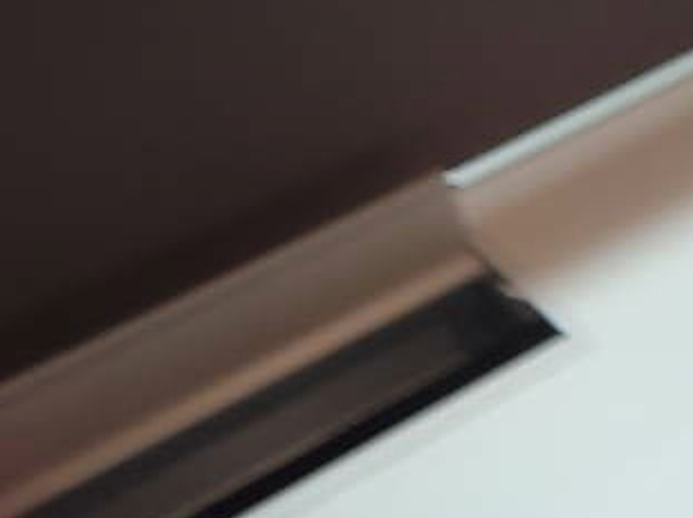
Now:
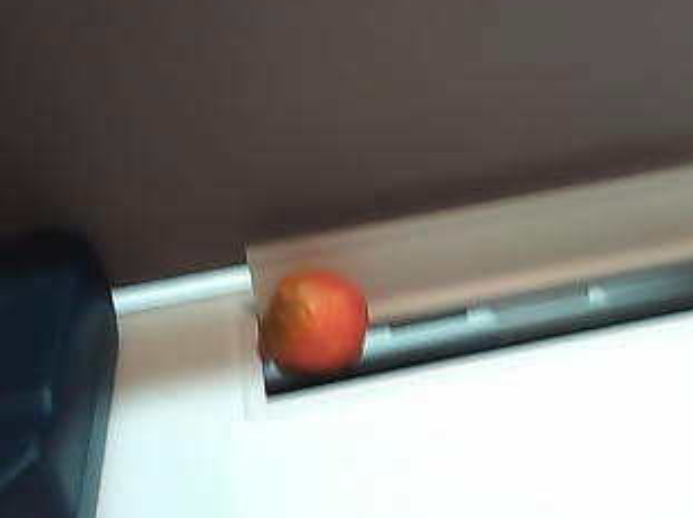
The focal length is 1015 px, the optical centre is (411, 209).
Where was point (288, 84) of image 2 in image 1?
out of view
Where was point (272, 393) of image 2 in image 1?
out of view
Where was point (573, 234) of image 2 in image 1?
[255, 325]
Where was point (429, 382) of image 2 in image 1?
out of view
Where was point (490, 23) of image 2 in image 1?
[54, 95]
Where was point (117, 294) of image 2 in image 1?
out of view
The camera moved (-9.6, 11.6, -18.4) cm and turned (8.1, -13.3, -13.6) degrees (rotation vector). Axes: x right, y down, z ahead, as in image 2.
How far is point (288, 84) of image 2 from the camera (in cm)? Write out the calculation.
In image 1: out of view, so can't triangulate
Depth ≈ 67.5 cm
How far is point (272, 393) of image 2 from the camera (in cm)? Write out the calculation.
In image 1: out of view, so can't triangulate
Depth ≈ 64.5 cm
